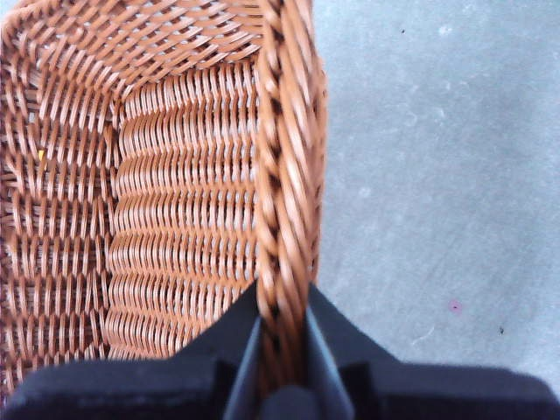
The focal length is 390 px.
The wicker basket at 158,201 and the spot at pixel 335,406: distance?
Roughly 16cm

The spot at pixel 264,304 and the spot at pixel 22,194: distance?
Roughly 16cm

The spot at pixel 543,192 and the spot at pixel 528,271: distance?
Roughly 7cm

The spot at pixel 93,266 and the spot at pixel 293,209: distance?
Roughly 17cm

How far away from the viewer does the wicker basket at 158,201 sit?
Roughly 21cm

